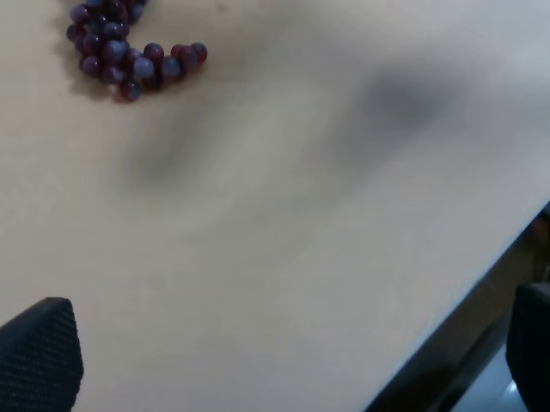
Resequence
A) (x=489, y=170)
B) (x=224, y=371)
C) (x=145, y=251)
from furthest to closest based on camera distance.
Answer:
(x=489, y=170) → (x=145, y=251) → (x=224, y=371)

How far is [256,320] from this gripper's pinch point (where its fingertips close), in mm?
288

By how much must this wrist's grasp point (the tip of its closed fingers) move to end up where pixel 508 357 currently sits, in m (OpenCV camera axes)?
(0.049, 0.007, 0.001)

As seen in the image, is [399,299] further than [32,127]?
No

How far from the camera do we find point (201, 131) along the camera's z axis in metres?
0.485

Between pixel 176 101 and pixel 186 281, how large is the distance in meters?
0.183

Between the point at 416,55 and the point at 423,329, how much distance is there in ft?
0.943

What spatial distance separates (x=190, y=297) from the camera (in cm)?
40.7

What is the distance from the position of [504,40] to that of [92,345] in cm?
49.7

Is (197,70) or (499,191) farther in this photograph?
(197,70)

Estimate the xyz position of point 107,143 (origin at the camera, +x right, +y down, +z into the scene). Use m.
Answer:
(-0.153, -0.057, 0.475)

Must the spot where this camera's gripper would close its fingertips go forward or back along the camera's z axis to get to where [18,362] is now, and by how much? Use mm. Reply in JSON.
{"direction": "back", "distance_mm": 25}

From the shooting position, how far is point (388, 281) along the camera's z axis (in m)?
0.420

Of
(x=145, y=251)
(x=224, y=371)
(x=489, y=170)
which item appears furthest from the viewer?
(x=489, y=170)

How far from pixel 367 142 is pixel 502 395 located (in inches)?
9.27

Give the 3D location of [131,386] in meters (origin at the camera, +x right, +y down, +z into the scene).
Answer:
(-0.103, 0.127, 0.373)

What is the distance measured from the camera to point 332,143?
0.484 m

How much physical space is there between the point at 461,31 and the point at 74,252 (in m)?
0.444

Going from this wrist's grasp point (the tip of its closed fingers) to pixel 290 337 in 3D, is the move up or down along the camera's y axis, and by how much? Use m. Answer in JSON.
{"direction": "down", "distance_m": 0.071}

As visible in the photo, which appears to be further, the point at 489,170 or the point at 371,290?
the point at 489,170

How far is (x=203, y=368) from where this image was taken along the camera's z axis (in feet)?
1.251

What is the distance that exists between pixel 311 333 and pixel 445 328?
10.3cm

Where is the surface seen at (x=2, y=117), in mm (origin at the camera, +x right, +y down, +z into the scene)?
(-252, -82, 484)

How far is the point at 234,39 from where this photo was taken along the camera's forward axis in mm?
543

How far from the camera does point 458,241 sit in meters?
0.440

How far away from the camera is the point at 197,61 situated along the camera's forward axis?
0.504 meters

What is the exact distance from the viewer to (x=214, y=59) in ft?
1.735
